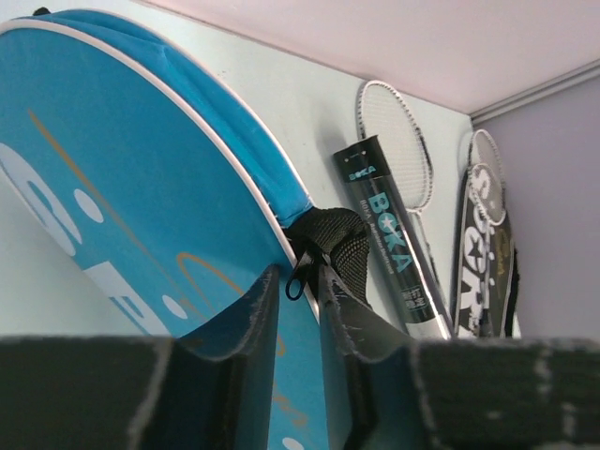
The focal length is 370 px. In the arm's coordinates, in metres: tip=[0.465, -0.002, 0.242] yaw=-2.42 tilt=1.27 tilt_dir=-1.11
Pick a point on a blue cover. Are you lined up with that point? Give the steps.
Blue cover: at (124, 178)
Spot straight below the gripper: (136, 307)
Error right in the picture ~ -0.059 m
Error up in the picture ~ 0.042 m
Picture right, in the arm's axes = (cos(yaw), sin(yaw)) = (cos(-2.42), sin(-2.42)) = (-0.751, -0.661)
Picture up, in the arm's axes = (-sin(yaw), cos(yaw)) = (0.661, -0.751)
Move = error right * picture right + error up * picture up = -0.059 * (-0.751, -0.661) + 0.042 * (0.661, -0.751) = (0.072, 0.007) m
Target = tip + move = (0.465, -0.002) + (0.072, 0.007) = (0.537, 0.005) m
Distance to move = sqrt(0.072**2 + 0.007**2) = 0.072 m
Lined up (within 0.02 m)? 0.072 >= 0.02, so no
